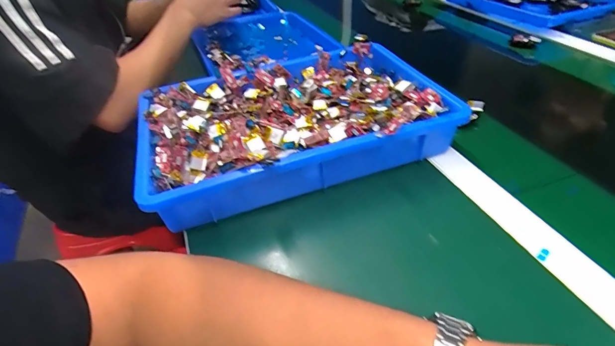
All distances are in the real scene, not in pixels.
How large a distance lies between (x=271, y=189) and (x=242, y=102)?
0.190m

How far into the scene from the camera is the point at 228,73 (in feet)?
1.665

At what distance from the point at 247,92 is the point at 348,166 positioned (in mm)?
211

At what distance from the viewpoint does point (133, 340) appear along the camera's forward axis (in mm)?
248

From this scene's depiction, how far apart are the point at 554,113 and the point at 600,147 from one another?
0.157 meters

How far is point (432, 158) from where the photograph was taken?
1.427 feet

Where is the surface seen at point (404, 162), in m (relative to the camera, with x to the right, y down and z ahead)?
(0.114, -0.012, 0.424)

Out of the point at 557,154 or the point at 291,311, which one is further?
the point at 557,154

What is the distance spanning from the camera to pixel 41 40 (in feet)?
1.595

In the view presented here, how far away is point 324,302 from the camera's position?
0.790 feet

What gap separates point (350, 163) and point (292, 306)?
0.629ft

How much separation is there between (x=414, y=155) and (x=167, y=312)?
1.009 ft

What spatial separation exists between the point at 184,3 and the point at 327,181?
0.445 m

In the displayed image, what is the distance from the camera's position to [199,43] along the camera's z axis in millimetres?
729

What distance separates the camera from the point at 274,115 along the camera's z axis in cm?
47.3

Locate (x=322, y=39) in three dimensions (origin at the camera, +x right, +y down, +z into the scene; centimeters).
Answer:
(3.4, -30.1, 80.8)

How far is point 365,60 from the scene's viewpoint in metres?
0.562

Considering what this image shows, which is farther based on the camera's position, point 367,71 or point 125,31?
point 125,31

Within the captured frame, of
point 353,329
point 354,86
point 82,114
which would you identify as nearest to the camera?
point 353,329

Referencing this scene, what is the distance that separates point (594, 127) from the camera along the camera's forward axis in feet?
3.405

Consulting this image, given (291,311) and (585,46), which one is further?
(585,46)

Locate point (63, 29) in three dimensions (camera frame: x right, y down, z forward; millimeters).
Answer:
(-367, -217, 540)

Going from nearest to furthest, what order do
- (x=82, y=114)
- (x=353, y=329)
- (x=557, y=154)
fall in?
(x=353, y=329)
(x=82, y=114)
(x=557, y=154)
